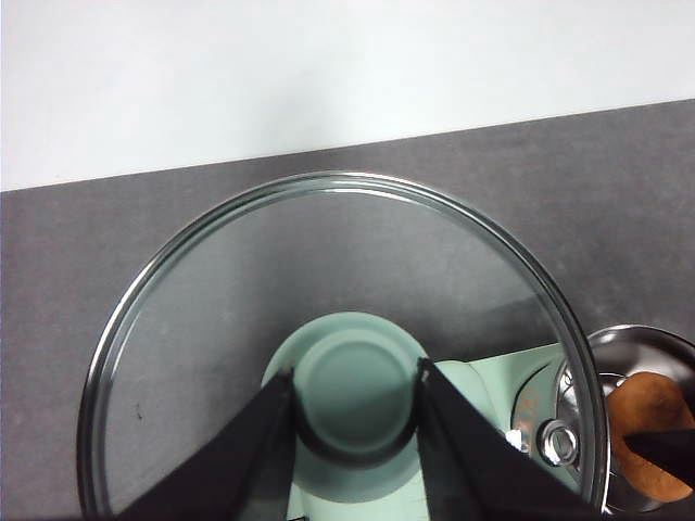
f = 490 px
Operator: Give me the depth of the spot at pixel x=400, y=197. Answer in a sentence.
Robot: It's about 17.7 cm away.
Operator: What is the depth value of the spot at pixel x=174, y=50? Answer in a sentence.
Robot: It's about 46.8 cm away.
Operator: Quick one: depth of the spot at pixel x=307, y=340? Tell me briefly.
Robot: Around 11.8 cm.
